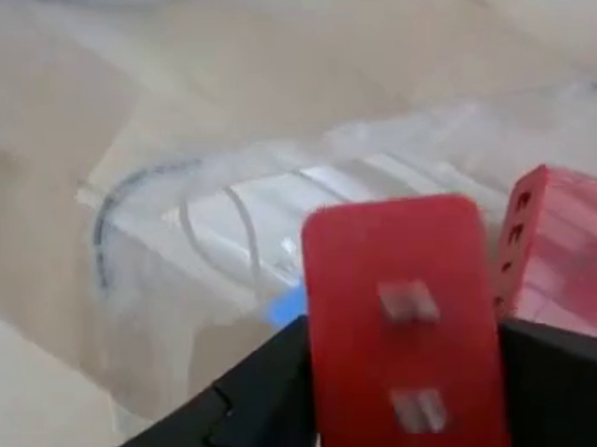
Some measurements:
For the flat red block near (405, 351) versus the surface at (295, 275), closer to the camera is the flat red block near (405, 351).
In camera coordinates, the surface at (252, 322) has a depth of 0.193 m.
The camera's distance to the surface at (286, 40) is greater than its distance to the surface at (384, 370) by 0.127 m.
